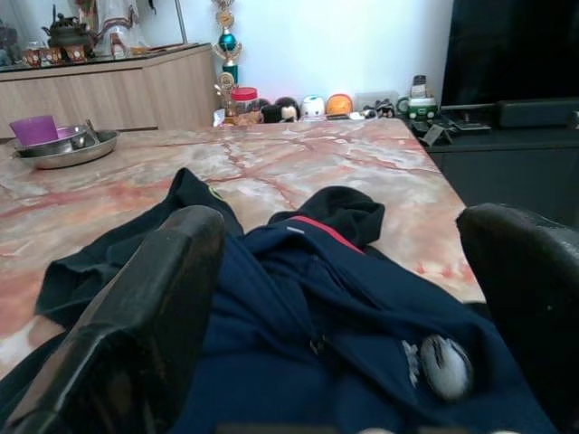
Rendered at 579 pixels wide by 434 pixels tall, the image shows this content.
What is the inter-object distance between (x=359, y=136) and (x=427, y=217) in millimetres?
352

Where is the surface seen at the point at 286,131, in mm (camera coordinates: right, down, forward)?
(2, -173, 812)

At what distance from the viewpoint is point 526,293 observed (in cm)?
7.8

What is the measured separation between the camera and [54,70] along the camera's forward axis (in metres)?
0.95

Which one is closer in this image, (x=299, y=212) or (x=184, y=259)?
(x=184, y=259)

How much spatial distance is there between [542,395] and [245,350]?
142 millimetres

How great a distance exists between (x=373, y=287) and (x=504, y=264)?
0.477 ft

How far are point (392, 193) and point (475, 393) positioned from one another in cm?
32.6

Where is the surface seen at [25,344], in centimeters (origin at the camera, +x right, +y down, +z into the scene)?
(-20.6, 10.8, 28.8)

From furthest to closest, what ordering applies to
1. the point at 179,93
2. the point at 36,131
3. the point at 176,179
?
1. the point at 179,93
2. the point at 36,131
3. the point at 176,179

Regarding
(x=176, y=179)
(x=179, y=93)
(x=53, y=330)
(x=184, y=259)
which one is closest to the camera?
(x=184, y=259)

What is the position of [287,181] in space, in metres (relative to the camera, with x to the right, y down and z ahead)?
(0.003, -0.043, 0.552)

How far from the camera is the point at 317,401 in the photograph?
6.78 inches

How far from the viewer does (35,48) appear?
1.02 m

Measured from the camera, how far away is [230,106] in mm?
1401

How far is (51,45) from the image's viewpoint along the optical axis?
1013mm

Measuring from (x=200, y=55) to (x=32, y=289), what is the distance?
1125 mm

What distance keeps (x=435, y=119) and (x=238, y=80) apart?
2.605ft

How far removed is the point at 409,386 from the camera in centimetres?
17.9

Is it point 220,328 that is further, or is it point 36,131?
point 36,131

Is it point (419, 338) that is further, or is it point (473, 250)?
point (419, 338)

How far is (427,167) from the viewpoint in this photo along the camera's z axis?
56.0cm

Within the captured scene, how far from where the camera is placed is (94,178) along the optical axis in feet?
2.09
